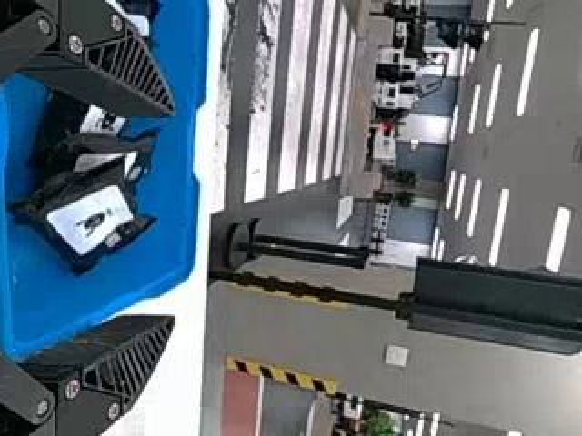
What distance separates the spot at pixel x=251, y=146 from the camera in metres? Around 2.76 meters.
Of the spot at pixel x=424, y=160 and the spot at pixel x=324, y=335, which lies nearer to the camera? The spot at pixel x=324, y=335.
Could you work out the distance between the spot at pixel x=419, y=144 and the spot at pixel x=301, y=278 in metres? Around 9.50 meters.
Which is nearer to the camera, would you say: the spot at pixel x=566, y=111 or the spot at pixel x=6, y=311? The spot at pixel x=6, y=311.
Is it more than 2 meters from the camera to the spot at pixel x=301, y=278? Answer yes or no. Yes.
please estimate depth for the spot at pixel x=419, y=144
Measure in metres. Around 11.12 meters.
